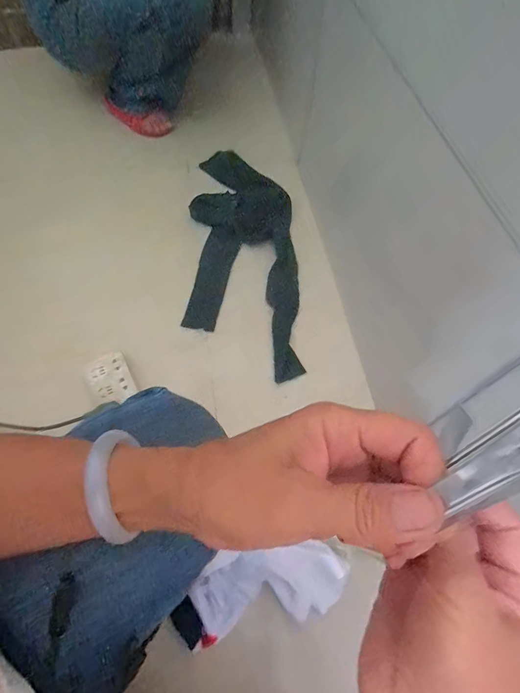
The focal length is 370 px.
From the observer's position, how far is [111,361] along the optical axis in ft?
2.20

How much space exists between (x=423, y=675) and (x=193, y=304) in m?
0.68

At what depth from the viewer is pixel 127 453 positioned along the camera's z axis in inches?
7.79

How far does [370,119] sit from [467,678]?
946 mm

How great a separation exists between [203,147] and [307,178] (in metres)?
0.28

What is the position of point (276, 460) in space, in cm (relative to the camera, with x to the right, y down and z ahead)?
(0.7, 5.1, 16.3)

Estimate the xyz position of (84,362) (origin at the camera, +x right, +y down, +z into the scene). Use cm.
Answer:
(-36.4, 3.4, 76.7)

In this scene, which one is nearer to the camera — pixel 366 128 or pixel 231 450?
pixel 231 450

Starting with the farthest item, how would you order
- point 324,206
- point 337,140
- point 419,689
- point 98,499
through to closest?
point 324,206, point 337,140, point 98,499, point 419,689

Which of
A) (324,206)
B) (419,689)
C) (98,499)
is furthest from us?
(324,206)

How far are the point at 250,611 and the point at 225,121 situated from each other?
102.0 cm

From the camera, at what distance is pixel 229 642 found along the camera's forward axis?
0.56 meters

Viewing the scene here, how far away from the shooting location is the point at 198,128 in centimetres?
89.0

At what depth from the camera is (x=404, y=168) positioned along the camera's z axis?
920mm

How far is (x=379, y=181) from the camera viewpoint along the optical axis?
3.119 ft

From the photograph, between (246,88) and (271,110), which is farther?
(271,110)

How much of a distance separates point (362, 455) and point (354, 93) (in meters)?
0.87

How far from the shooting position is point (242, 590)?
494 mm

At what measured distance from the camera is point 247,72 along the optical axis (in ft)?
2.57

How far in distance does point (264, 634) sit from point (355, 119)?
994mm

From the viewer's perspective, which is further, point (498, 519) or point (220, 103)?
point (220, 103)

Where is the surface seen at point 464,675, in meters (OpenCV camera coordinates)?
(0.077, 0.124, 0.139)

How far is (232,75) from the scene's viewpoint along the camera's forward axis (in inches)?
30.99
